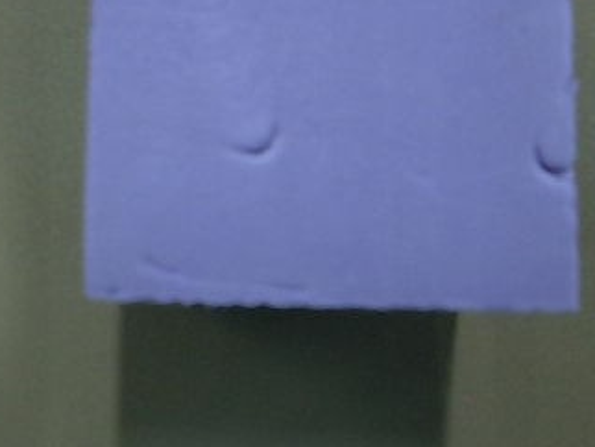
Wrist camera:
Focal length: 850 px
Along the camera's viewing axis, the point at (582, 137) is 17 cm out.
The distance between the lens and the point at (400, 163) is 11 cm.
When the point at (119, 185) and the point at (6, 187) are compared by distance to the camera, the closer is the point at (119, 185).
